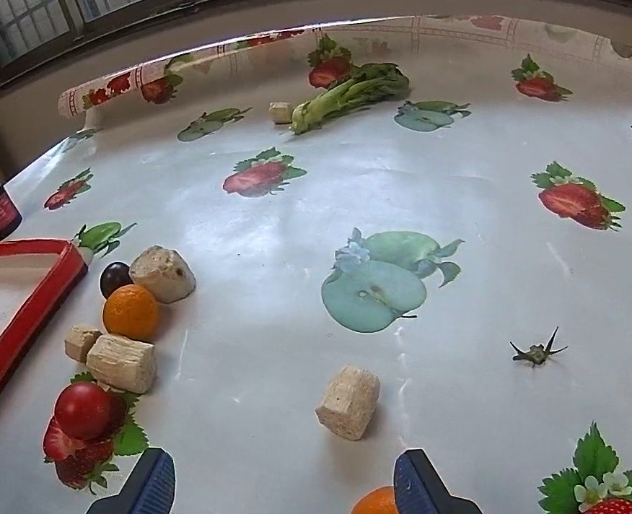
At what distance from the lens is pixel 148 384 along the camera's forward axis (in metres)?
0.23

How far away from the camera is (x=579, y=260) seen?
0.25 meters

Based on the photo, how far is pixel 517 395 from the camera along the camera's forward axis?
189 mm

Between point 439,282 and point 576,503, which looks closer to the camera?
point 576,503

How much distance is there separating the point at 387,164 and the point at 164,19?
4.301ft

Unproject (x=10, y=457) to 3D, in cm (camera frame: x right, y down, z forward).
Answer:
(-18.5, 11.3, 20.1)

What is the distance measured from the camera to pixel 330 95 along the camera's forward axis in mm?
459

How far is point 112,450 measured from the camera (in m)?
0.20

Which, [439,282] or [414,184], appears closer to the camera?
[439,282]

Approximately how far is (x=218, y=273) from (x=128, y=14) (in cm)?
162.3

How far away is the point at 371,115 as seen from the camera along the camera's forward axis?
1.522 feet

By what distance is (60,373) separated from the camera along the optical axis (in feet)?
0.82

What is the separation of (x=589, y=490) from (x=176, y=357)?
0.746ft

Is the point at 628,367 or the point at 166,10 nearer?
the point at 628,367

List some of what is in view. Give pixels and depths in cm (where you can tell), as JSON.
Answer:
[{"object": "dark grape", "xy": [113, 276], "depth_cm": 28.1}, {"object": "leafy vegetable", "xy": [353, 94], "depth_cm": 47.4}, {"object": "small green stem", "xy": [537, 351], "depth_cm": 20.6}, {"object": "red-rimmed tray", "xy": [11, 322]}]

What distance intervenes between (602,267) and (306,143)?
294mm

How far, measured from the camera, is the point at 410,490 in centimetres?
9.6

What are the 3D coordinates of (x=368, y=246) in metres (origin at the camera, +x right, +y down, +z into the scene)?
(0.034, -0.007, 0.291)
